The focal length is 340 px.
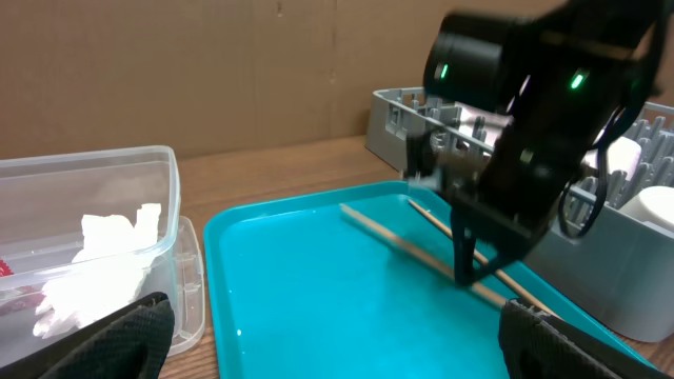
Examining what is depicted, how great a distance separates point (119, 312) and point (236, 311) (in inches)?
9.59

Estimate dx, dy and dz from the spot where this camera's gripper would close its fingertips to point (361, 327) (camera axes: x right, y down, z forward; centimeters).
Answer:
(2.1, 8.4, 19.8)

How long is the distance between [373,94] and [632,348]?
0.482 m

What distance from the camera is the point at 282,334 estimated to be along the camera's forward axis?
286 mm

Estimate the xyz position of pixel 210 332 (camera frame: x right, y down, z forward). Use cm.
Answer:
(-10.7, 11.8, 28.4)

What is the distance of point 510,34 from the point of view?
0.211 m

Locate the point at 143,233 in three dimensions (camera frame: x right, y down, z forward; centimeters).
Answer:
(-18.9, 4.1, 33.1)

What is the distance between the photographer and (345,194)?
472mm

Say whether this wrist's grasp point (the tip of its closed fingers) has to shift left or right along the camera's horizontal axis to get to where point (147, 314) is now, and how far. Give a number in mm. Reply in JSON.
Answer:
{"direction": "left", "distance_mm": 46}

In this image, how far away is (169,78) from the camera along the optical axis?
51.3cm

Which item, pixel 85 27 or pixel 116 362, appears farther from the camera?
pixel 85 27

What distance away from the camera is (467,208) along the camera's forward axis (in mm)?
254

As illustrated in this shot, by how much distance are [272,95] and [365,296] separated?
0.402 meters

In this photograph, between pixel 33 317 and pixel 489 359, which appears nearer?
pixel 33 317

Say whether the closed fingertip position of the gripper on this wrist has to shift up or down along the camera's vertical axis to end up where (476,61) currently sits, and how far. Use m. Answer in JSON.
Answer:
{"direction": "up", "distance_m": 0.119}

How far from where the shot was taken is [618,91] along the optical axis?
7.94 inches

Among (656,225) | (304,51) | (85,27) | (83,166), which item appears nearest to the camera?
(656,225)

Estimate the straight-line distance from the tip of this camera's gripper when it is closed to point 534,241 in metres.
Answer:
0.199

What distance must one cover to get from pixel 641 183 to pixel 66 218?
655mm

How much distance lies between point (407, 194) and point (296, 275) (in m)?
0.220

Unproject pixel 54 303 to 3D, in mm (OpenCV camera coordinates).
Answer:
(-192, 76, 228)

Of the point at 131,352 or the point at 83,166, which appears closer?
the point at 131,352

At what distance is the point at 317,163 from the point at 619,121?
16.71 inches

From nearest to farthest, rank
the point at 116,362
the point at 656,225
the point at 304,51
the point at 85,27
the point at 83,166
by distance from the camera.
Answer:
the point at 116,362, the point at 656,225, the point at 83,166, the point at 85,27, the point at 304,51

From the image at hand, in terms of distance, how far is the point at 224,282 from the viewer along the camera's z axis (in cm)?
33.2

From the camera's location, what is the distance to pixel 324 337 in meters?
0.284

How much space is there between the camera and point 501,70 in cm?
21.8
